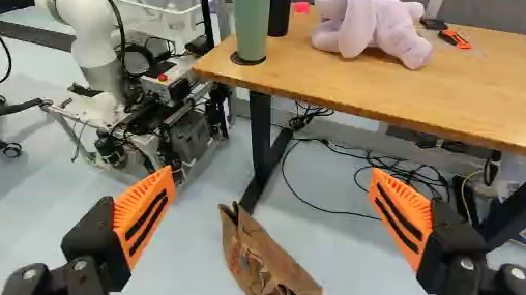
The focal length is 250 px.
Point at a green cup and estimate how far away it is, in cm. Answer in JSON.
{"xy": [250, 15], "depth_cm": 52.8}
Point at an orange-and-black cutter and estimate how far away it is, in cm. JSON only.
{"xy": [456, 40], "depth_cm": 69.8}
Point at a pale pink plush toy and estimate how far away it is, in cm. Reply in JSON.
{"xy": [372, 21], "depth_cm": 56.0}
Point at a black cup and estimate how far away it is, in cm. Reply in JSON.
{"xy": [280, 0], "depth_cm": 64.8}
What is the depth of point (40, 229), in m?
1.002
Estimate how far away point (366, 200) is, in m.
1.113
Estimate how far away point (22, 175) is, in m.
1.210
